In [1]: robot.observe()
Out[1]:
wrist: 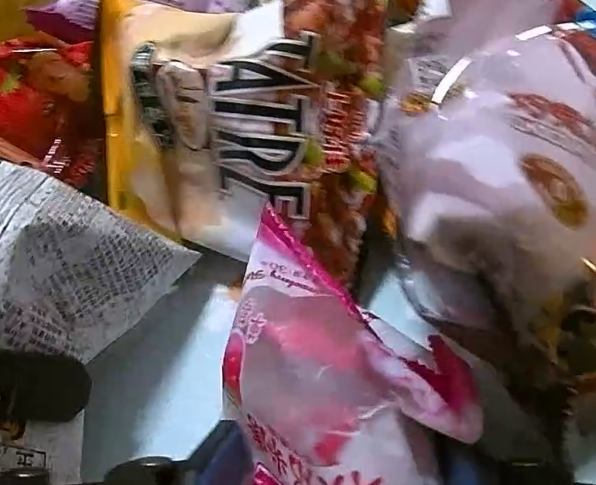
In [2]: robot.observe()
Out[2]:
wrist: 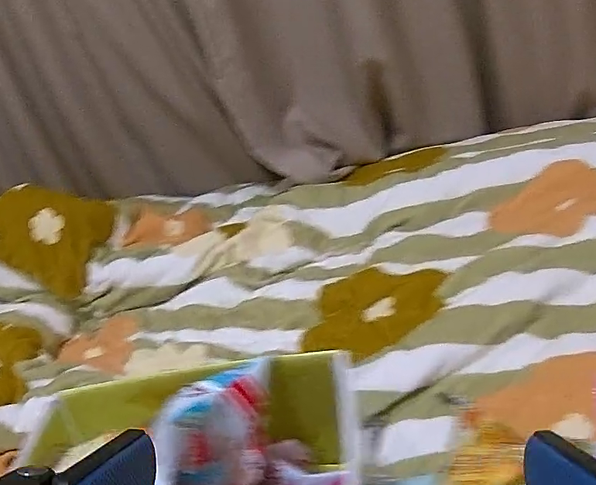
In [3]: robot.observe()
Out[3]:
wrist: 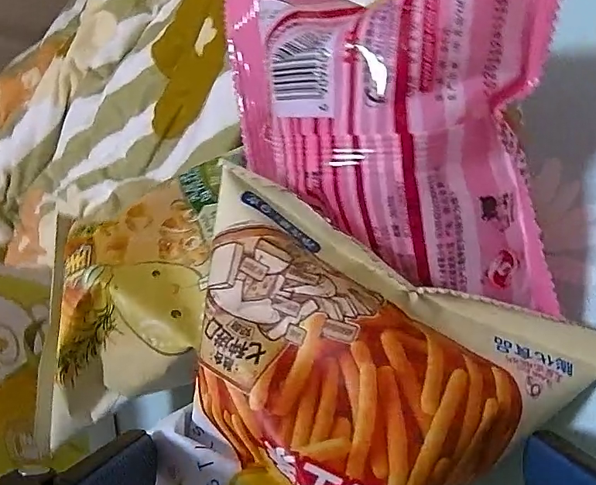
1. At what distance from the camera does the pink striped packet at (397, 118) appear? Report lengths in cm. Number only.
12.7
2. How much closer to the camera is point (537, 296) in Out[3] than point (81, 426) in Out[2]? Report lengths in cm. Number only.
29.3
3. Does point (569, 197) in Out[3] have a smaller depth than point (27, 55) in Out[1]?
yes
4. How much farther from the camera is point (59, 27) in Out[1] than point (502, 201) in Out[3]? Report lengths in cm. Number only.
8.3
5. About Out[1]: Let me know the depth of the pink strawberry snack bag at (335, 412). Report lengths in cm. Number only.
11.1
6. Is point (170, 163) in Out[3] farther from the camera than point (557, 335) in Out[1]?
yes
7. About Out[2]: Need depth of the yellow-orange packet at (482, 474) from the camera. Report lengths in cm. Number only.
31.2
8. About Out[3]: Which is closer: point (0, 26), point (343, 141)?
point (343, 141)
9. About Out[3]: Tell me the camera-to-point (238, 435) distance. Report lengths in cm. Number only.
11.4
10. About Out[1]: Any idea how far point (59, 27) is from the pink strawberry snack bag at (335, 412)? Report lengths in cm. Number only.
19.5
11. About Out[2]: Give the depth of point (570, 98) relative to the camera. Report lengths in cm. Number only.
128.7
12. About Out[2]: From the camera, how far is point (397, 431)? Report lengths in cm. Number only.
67.7
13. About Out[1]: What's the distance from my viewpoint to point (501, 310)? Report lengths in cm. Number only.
9.7
